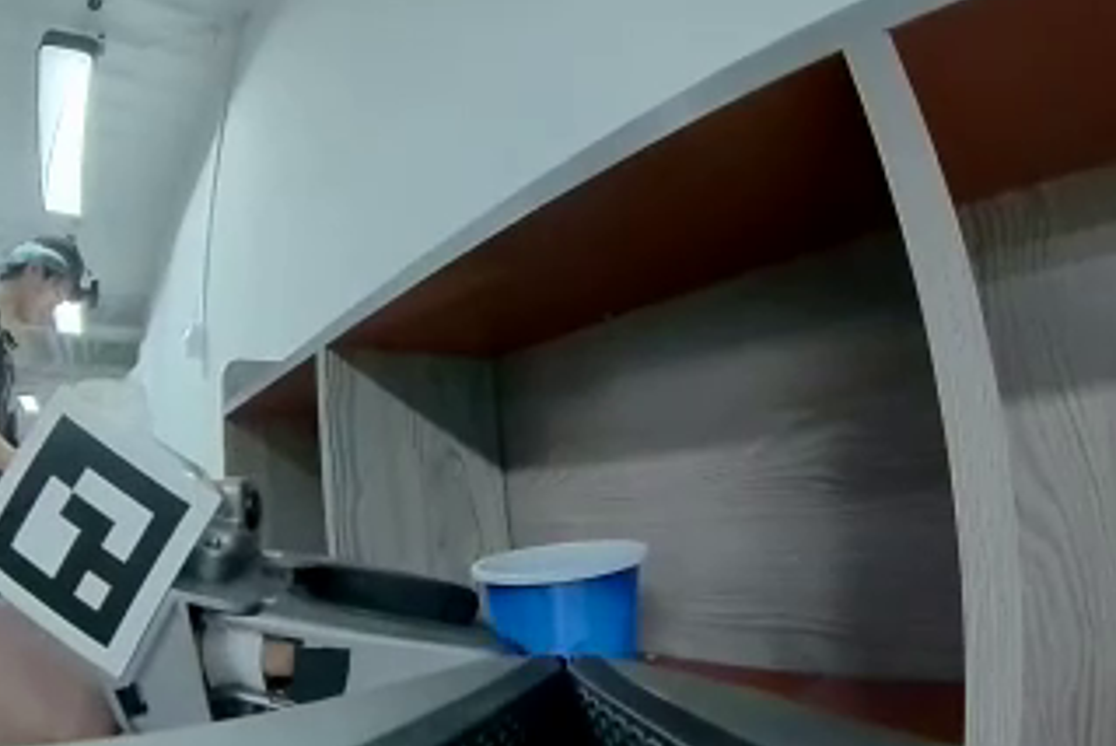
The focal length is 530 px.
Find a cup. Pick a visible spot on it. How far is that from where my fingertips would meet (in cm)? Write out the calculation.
Where the fingertips would meet: pixel (546, 656), depth ≈ 10.7 cm
Cup: pixel (561, 593), depth ≈ 19.1 cm
Ahead = object depth - fingertip depth = 19.1 - 10.7 = 8.4 cm
Right of the fingertips ≈ 0.1 cm
Down from the fingertips ≈ 1.6 cm
Total distance = √(ahead² + right² + down²) = √(8.4² + 0.1² + 1.6²) = 8.6 cm
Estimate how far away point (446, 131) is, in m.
0.48
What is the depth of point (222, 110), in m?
1.49
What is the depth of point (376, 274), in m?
0.56
